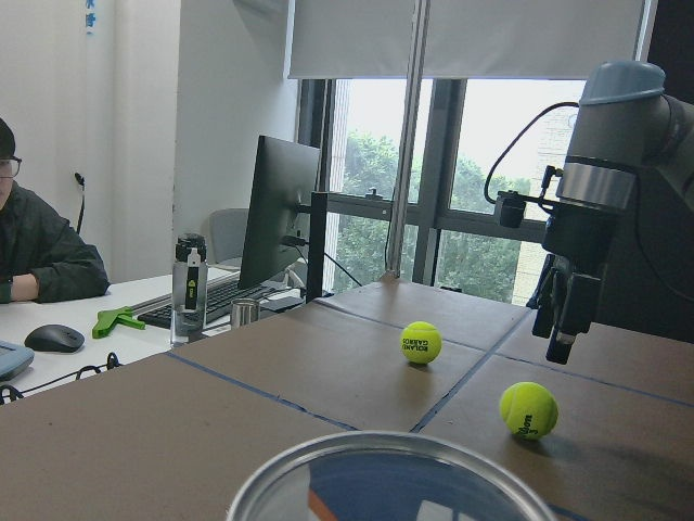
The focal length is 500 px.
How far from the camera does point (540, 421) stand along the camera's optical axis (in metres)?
0.59

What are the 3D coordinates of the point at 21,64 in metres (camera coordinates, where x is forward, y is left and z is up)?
(2.294, 1.494, 0.910)

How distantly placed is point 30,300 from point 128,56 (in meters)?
1.50

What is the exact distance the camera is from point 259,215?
104.0cm

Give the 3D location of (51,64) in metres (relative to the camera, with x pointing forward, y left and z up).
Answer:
(2.384, 1.405, 0.944)

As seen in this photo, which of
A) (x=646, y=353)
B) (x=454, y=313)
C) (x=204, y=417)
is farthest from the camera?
(x=454, y=313)

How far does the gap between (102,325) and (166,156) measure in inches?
53.71

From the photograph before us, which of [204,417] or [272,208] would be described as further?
[272,208]

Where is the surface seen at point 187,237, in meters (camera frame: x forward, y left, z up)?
(1.025, 0.326, 0.053)

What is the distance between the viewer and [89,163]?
2382 mm

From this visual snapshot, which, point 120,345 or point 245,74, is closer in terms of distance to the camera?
point 120,345

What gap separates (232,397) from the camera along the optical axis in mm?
649

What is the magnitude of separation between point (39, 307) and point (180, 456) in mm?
886

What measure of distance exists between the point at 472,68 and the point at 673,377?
191.6 centimetres

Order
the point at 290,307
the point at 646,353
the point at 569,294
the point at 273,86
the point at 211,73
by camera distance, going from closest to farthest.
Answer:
the point at 569,294 → the point at 646,353 → the point at 290,307 → the point at 211,73 → the point at 273,86

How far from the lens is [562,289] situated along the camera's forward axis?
535 mm

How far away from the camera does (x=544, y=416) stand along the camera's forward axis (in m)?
0.59

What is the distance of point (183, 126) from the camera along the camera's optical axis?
2.26 metres

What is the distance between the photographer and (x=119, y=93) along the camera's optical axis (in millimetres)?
2348

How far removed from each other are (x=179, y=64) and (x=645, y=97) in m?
2.08

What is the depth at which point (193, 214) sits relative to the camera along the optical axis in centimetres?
238.1

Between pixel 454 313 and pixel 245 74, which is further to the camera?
pixel 245 74

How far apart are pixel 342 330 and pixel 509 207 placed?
0.46 meters
